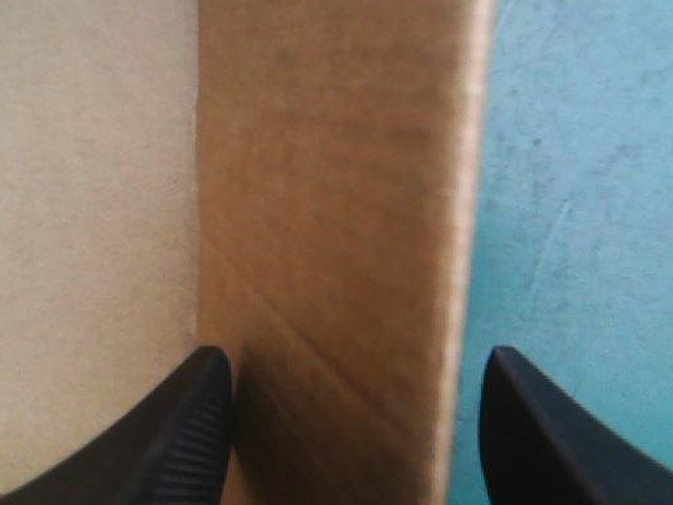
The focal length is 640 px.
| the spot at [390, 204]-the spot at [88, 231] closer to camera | The spot at [390, 204] |
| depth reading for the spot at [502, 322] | 17.4 cm |
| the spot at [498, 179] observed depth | 16.7 cm |
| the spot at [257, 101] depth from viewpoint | 12.5 cm |
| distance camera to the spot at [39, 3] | 16.1 cm |
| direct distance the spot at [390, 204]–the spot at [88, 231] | 11.5 cm |
